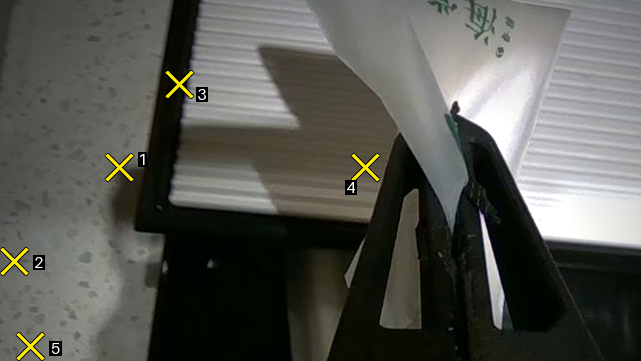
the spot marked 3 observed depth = 20.2 cm
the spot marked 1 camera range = 26.7 cm
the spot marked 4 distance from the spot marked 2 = 15.2 cm
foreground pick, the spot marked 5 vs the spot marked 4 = the spot marked 4
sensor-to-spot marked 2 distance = 26.0 cm
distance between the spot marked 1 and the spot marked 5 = 7.7 cm
